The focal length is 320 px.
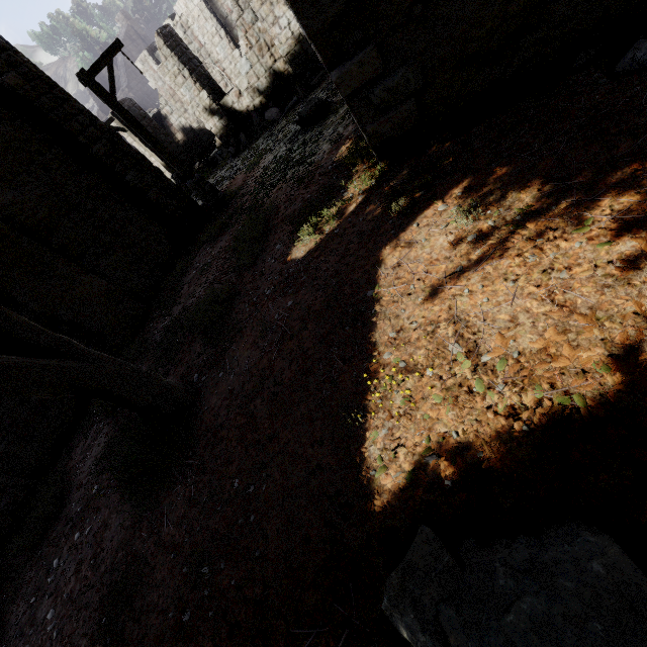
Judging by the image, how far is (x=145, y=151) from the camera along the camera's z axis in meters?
18.2

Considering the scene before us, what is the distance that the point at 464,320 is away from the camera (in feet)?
9.29

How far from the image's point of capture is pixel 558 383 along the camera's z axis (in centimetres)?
213

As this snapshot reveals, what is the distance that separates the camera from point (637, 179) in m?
2.61

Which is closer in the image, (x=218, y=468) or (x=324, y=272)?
(x=218, y=468)

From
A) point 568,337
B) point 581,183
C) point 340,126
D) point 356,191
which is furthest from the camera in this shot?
point 340,126

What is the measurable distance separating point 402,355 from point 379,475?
3.50 feet

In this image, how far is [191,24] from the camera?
1742 cm

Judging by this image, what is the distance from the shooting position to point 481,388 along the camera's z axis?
238 centimetres

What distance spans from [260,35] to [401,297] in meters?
15.6

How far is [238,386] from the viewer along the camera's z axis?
4.41 meters

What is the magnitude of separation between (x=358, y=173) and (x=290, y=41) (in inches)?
445

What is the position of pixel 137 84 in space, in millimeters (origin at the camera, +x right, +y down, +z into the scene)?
(-20841, -26860, 36344)

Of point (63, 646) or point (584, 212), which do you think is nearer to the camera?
point (584, 212)

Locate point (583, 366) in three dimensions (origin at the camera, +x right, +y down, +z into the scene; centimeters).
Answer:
(167, 28, 207)

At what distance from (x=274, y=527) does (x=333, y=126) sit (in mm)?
9167

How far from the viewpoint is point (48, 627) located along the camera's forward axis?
13.0 ft

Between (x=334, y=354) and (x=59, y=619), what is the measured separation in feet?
15.3

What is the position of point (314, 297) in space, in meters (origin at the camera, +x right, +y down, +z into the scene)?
(-0.12, -0.36, 4.46)

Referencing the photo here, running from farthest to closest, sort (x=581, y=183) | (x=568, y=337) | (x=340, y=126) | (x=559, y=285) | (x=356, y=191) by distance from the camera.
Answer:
(x=340, y=126), (x=356, y=191), (x=581, y=183), (x=559, y=285), (x=568, y=337)

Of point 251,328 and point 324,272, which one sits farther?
point 251,328

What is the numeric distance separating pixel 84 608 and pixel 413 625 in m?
4.23

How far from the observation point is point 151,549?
3633mm
